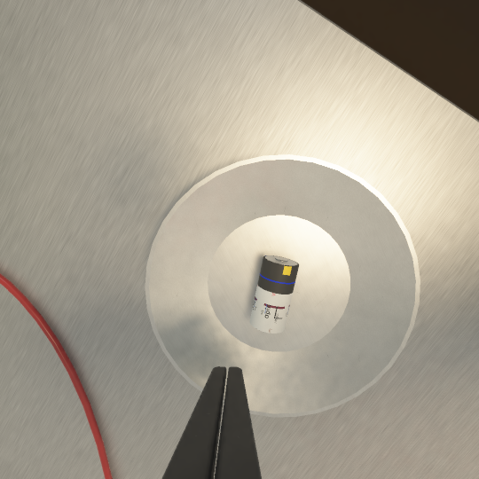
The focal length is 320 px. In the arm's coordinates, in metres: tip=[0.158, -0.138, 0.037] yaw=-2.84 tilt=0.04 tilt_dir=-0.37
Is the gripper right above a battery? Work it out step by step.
Battery: at (273, 294)
Going straight down, the gripper lands at: (240, 299)
Gap right in the image: about 0.024 m
Gap up in the image: about 0.014 m
Image right, in the arm's axes = (cos(yaw), sin(yaw)) = (cos(-2.84), sin(-2.84)) = (-0.955, -0.297)
Image up, in the arm's axes = (-sin(yaw), cos(yaw)) = (0.297, -0.955)
Move = gap right * image right + gap up * image up = 0.024 * (-0.955, -0.297) + 0.014 * (0.297, -0.955) = (-0.019, -0.020) m
New position = tip + move = (0.158, -0.138) + (-0.019, -0.020) = (0.139, -0.158) m
Length of the move = sqrt((-0.019)^2 + (-0.020)^2) = 0.028 m
Lined up (within 0.02 m)? 0.028 >= 0.02, so no
